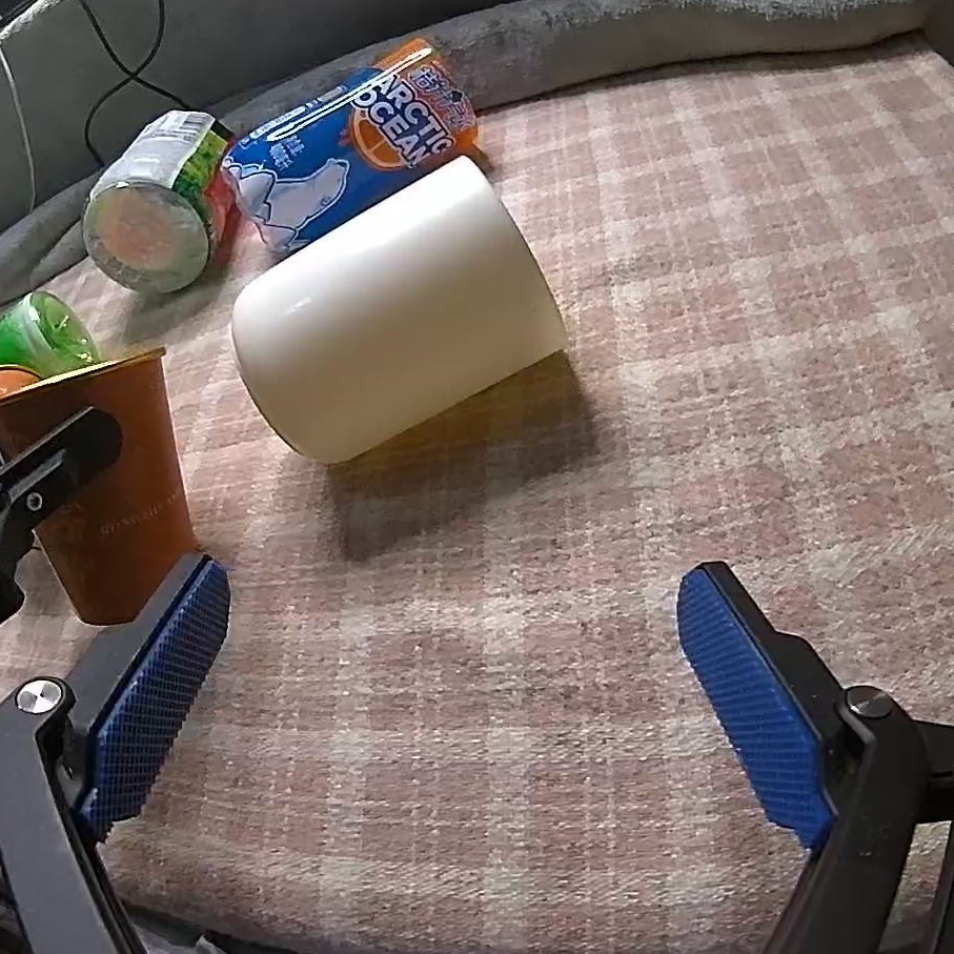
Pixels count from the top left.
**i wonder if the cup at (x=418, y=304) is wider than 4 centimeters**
yes

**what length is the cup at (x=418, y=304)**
9.4 centimeters

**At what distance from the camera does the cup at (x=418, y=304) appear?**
18.5 centimeters

